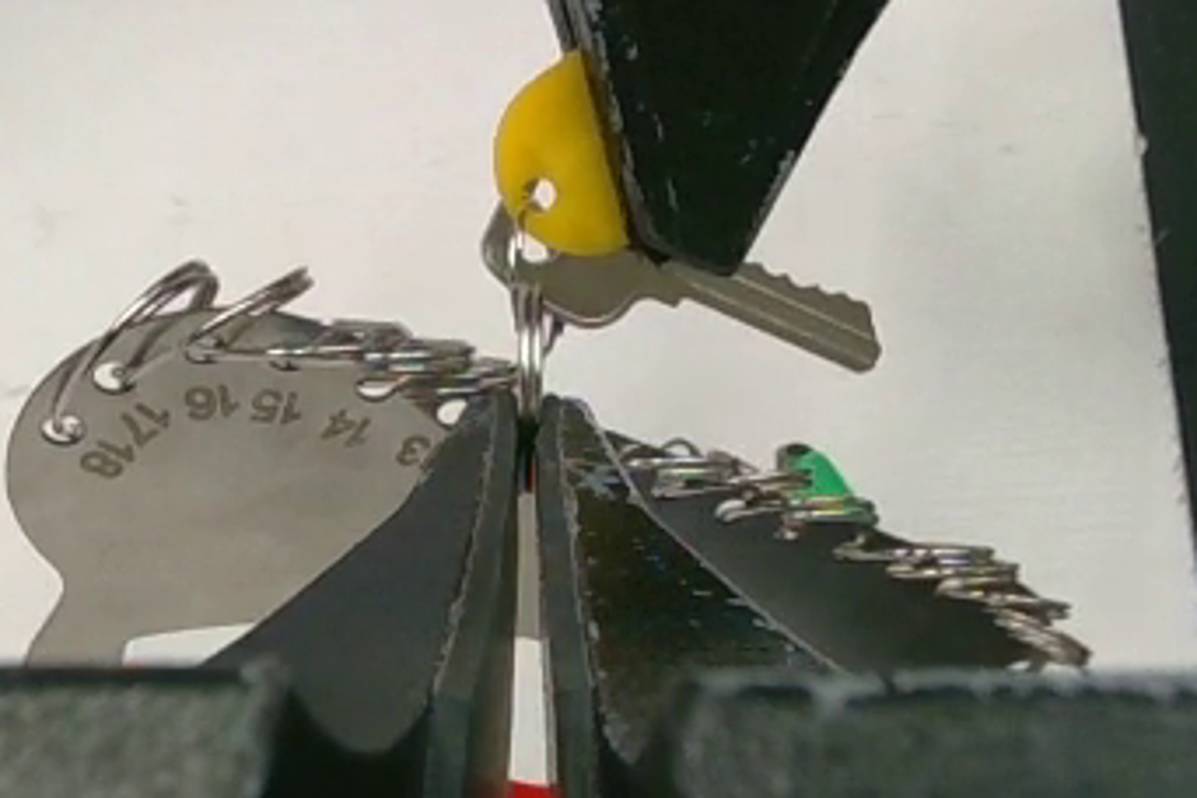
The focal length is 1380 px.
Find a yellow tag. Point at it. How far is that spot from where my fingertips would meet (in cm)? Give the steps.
Where the fingertips would meet: pixel (528, 428), depth: about 14.9 cm
Yellow tag: pixel (554, 176), depth: about 15.4 cm
Ahead = object depth - fingertip depth = 15.4 - 14.9 = 0.5 cm
Right of the fingertips: about 0.3 cm
Down from the fingertips: about -2.8 cm
Distance = sqrt(ahead^2 + right^2 + down^2) = sqrt(0.5^2 + 0.3^2 + (-2.8)^2) = 2.9 cm
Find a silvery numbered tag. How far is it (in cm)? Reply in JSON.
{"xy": [190, 484], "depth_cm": 14.2}
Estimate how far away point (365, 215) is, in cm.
53.5
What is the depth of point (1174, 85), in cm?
45.7
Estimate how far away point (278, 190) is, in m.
0.562
